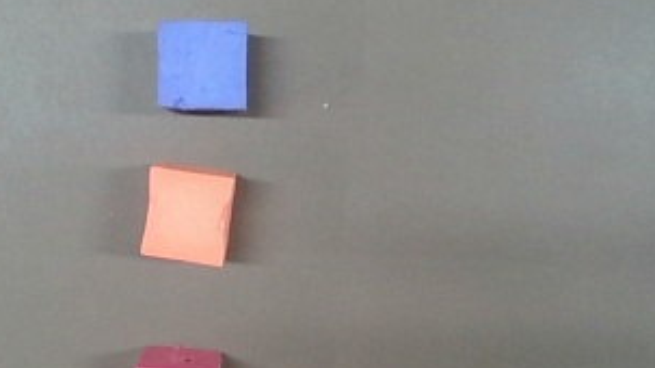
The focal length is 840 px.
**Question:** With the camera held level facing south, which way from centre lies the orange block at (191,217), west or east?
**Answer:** east

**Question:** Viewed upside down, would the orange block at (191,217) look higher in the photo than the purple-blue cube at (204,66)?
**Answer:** yes

